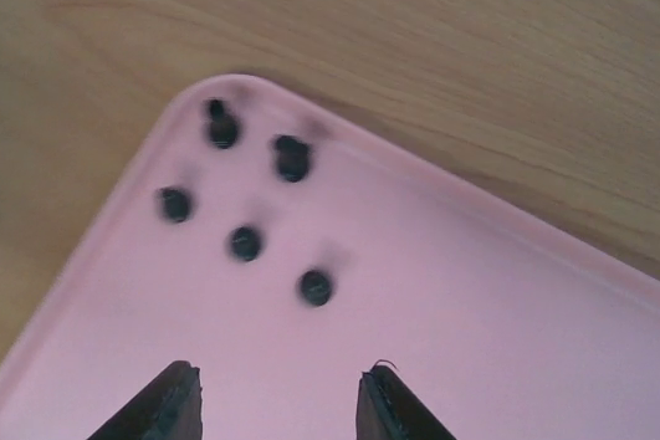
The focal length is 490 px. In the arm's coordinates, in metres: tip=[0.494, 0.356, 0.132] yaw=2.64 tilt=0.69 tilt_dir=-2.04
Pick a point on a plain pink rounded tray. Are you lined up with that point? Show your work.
Plain pink rounded tray: pixel (532, 341)
Going straight down, the gripper lands at: (292, 364)
Offset right in the picture ≈ 0.103 m
Offset up in the picture ≈ 0.011 m
Picture right, in the arm's axes = (cos(yaw), sin(yaw)) = (cos(2.64), sin(2.64)) = (-0.877, 0.481)
Picture up, in the arm's axes = (-sin(yaw), cos(yaw)) = (-0.481, -0.877)
Move = offset right × picture right + offset up × picture up = 0.103 × (-0.877, 0.481) + 0.011 × (-0.481, -0.877) = (-0.096, 0.040) m
New position = tip + move = (0.494, 0.356) + (-0.096, 0.040) = (0.398, 0.396) m
Length of the move = √((-0.096)² + 0.040²) = 0.104 m
Lined up (within 0.02 m)? 0.104 ≥ 0.02, so no
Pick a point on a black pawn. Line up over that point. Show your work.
Black pawn: pixel (223, 126)
Going straight down, the gripper lands at: (292, 364)
Offset right in the picture ≈ -0.031 m
Offset up in the picture ≈ 0.102 m
Picture right, in the arm's axes = (cos(yaw), sin(yaw)) = (cos(2.64), sin(2.64)) = (-0.877, 0.481)
Picture up, in the arm's axes = (-sin(yaw), cos(yaw)) = (-0.481, -0.877)
Move = offset right × picture right + offset up × picture up = -0.031 × (-0.877, 0.481) + 0.102 × (-0.481, -0.877) = (-0.022, -0.104) m
New position = tip + move = (0.494, 0.356) + (-0.022, -0.104) = (0.472, 0.252) m
Length of the move = √((-0.022)² + (-0.104)²) = 0.106 m
Lined up before the move (within 0.02 m)? 0.106 ≥ 0.02, so no
